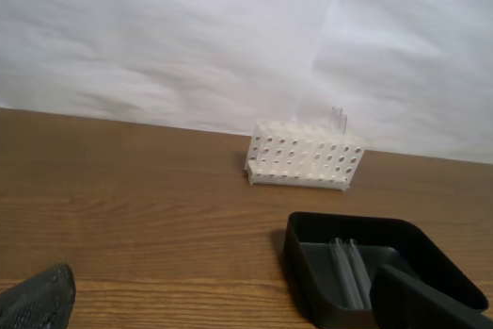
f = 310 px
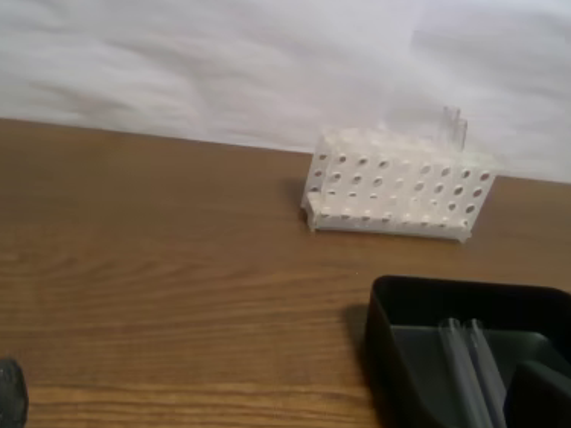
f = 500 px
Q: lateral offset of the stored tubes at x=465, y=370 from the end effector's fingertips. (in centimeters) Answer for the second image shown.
13.6 cm right
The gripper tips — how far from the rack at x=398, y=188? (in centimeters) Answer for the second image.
43.0 cm
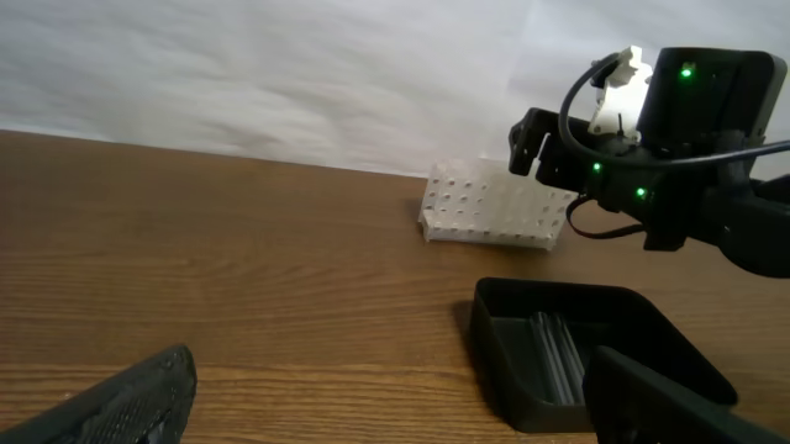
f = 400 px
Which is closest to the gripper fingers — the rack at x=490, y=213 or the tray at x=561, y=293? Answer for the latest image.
The tray
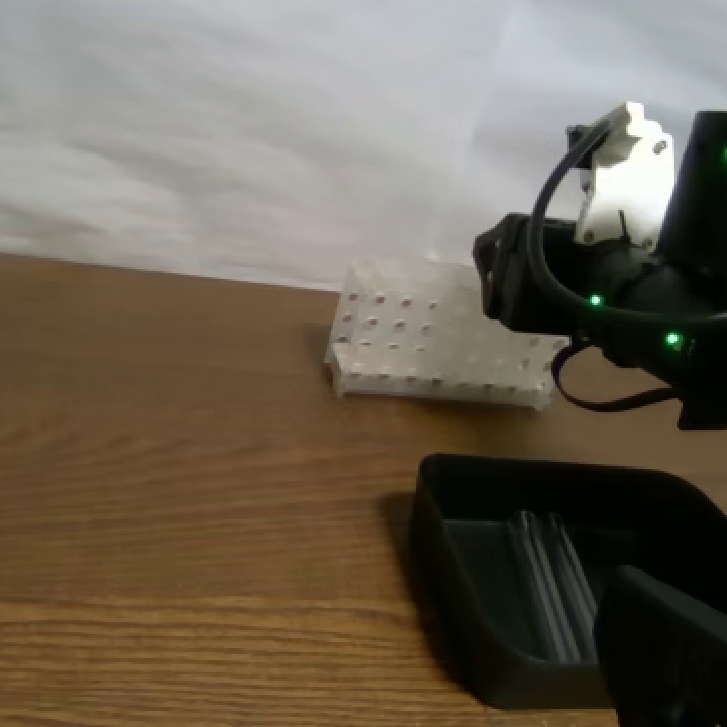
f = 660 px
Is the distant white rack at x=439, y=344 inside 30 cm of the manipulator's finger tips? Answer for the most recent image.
No
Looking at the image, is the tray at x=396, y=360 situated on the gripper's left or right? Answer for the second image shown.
Right
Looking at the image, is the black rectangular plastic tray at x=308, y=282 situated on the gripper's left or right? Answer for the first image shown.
Right
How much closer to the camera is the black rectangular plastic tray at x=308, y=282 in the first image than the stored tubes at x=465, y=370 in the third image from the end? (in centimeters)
5.0 cm
